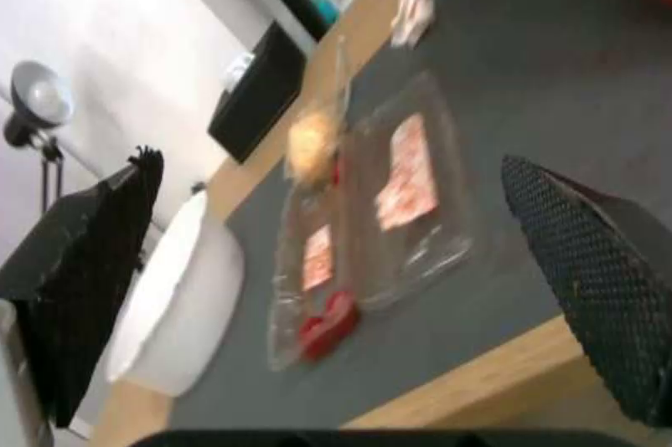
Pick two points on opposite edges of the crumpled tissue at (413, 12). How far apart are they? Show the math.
Real span ~ 4.5 cm
Endpoints: (397, 8), (433, 19)
Apparent span = sqrt((433 - 397)**2 + (19 - 8)**2) = 38 px
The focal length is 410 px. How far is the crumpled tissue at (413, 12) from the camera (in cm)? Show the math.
Depth = focal length * real span / apparent span = 410 * 4.5 / 38 = 48.6 cm
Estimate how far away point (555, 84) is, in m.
0.297
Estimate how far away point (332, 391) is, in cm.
33.6
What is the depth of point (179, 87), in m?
0.985
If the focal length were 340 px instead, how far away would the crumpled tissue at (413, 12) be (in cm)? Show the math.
Depth = focal length * real span / apparent span = 340 * 4.5 / 38 = 40.3 cm
